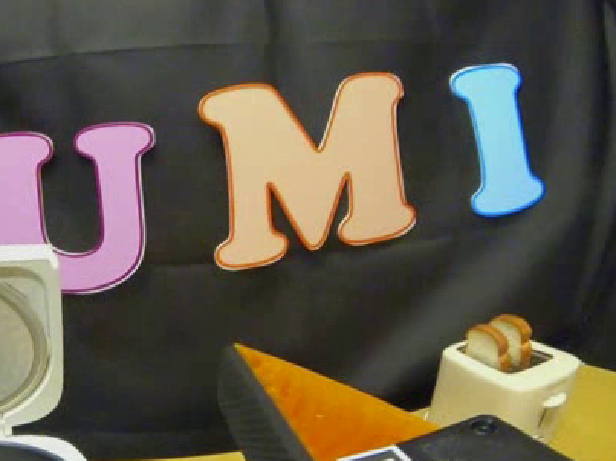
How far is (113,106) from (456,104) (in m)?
0.56

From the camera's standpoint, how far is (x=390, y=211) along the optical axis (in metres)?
0.76

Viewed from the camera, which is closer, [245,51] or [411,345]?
[245,51]

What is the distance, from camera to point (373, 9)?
2.411 feet

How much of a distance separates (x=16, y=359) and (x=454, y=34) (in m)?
0.83

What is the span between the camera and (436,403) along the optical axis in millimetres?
665

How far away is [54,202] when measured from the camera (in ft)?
2.13

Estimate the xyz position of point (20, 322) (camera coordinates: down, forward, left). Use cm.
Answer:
(10.9, 39.2, 25.3)

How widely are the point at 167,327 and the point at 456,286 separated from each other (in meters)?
0.47

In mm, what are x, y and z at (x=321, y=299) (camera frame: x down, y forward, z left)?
(120, 755, -27)

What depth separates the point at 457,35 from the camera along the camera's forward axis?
775mm

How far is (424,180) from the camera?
775 mm

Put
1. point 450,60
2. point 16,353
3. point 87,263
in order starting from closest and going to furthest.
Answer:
point 16,353 < point 87,263 < point 450,60

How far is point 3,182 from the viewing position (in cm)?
62.5

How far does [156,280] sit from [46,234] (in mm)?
185

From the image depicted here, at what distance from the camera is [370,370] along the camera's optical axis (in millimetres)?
799

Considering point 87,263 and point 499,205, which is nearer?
point 87,263
